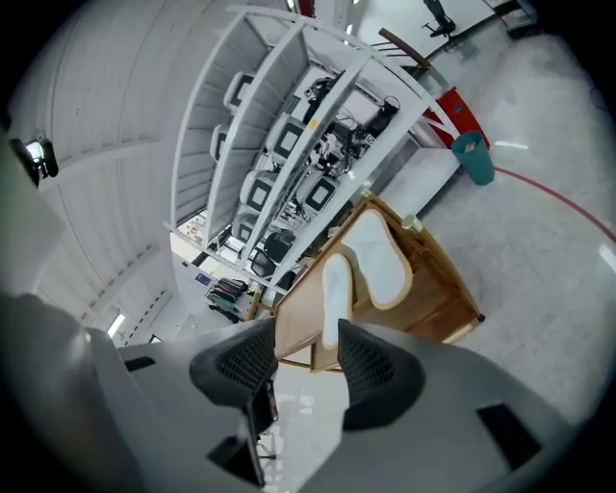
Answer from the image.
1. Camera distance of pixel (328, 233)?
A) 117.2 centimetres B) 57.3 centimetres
A
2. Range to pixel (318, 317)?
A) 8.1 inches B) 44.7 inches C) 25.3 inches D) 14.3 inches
D
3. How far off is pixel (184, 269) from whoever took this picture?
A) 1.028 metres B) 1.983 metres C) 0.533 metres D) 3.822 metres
D
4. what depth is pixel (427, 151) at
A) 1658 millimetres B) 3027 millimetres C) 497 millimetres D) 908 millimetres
D
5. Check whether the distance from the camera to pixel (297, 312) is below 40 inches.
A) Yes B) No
A
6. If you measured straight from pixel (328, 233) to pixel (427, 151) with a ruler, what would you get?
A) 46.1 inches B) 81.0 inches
A
